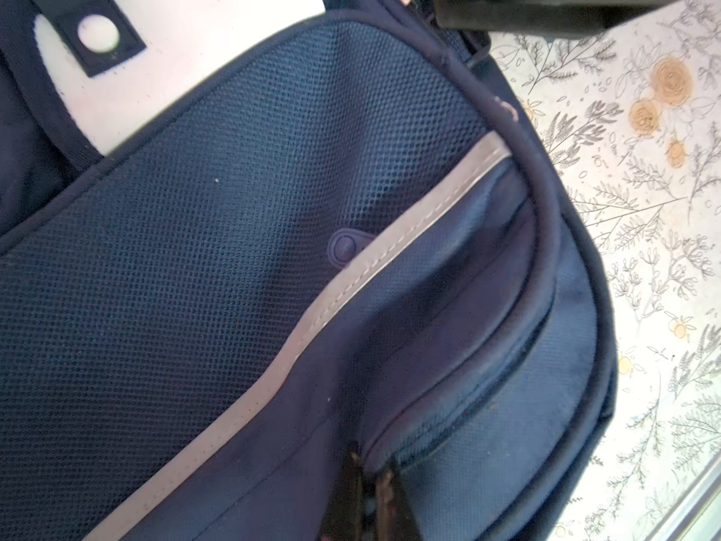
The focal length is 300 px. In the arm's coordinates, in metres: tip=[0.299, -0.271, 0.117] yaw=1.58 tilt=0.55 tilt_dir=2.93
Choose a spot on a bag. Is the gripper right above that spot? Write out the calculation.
Bag: at (317, 273)
Where the gripper would land: (357, 424)
Gap right in the picture ~ -0.016 m
Gap up in the picture ~ 0.056 m
Picture right, in the arm's axes = (cos(yaw), sin(yaw)) = (cos(1.58), sin(1.58)) = (-0.009, 1.000)
Picture up, in the arm's axes = (-sin(yaw), cos(yaw)) = (-1.000, -0.009)
Move = gap right * picture right + gap up * picture up = -0.016 * (-0.009, 1.000) + 0.056 * (-1.000, -0.009) = (-0.056, -0.017) m
New position = tip + move = (0.299, -0.271) + (-0.056, -0.017) = (0.243, -0.288) m
Length of the move = sqrt((-0.056)**2 + (-0.017)**2) = 0.059 m
Lined up (within 0.02 m)? 0.059 >= 0.02, so no
